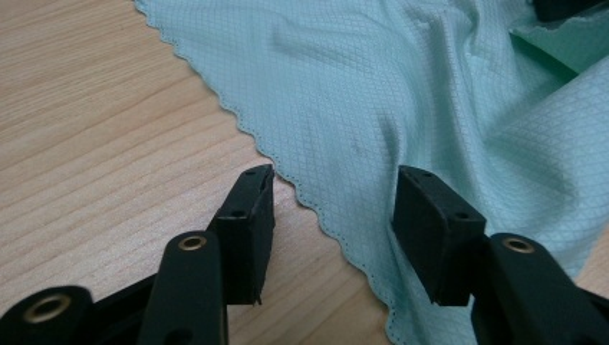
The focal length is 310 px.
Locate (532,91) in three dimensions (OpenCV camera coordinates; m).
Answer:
(0.107, -0.038, 0.145)

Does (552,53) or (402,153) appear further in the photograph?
(552,53)

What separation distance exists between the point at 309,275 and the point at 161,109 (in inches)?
3.60

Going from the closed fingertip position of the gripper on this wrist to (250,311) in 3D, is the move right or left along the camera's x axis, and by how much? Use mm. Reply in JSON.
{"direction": "left", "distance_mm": 26}

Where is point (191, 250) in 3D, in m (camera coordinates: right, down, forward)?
(-0.023, 0.016, 0.064)

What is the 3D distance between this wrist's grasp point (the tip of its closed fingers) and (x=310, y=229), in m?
0.015

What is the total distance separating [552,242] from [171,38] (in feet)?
0.570

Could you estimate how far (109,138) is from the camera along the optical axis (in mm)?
123

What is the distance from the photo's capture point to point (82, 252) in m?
0.102

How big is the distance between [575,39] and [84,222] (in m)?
0.211

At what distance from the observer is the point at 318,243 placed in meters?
0.107

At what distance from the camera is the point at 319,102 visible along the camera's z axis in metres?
0.138

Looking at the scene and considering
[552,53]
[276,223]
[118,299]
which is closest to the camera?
[118,299]

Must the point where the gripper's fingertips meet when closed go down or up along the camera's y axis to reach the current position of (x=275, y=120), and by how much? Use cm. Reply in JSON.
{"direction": "up", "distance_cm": 3.0}

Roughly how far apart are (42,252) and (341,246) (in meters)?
0.098

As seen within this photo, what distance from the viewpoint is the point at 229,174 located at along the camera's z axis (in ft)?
0.389

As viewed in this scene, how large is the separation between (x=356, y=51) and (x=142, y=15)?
112 mm

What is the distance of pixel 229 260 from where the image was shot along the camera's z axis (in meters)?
0.071

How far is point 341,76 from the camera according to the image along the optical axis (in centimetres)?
14.6

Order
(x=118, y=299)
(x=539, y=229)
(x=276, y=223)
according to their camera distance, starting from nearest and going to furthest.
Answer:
(x=118, y=299) < (x=539, y=229) < (x=276, y=223)

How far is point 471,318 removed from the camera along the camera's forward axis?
0.068 meters

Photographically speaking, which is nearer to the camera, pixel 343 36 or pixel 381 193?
pixel 381 193

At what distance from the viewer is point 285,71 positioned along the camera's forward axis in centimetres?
14.6

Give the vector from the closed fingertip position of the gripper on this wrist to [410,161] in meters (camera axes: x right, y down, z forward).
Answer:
(0.032, -0.012, 0.010)

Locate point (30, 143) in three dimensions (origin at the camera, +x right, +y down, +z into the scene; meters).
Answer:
(-0.107, -0.012, 0.121)

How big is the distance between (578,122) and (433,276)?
7.7cm

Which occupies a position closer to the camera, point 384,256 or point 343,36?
point 384,256
